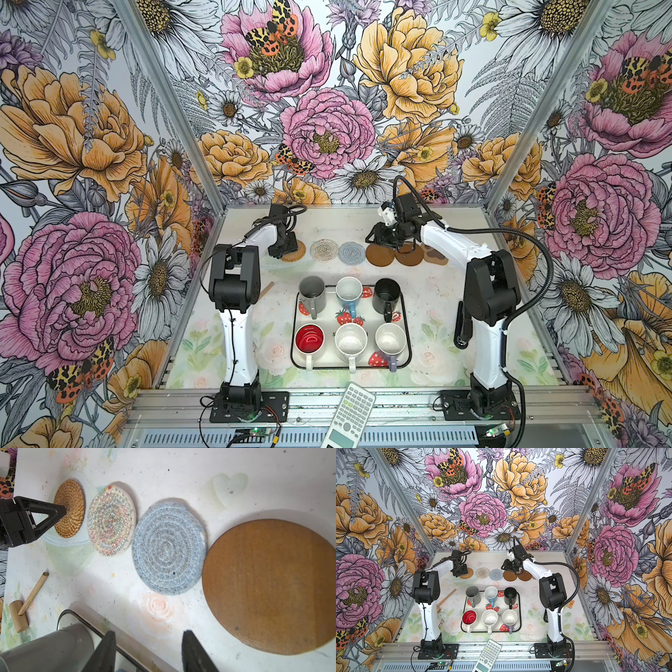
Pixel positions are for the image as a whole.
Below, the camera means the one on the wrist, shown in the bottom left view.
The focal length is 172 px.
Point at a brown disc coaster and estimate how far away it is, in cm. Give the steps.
Location: (276, 587)
Endpoints: (238, 639), (317, 533)
Apparent size = sqrt((317 - 238)^2 + (639 - 533)^2) = 132 px
Real size ≈ 10.8 cm
Depth = focal length * real size / apparent size = 172 * 10.8 / 132 = 14.1 cm
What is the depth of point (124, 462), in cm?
26.3
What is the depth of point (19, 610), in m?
0.43
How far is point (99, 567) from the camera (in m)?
0.29
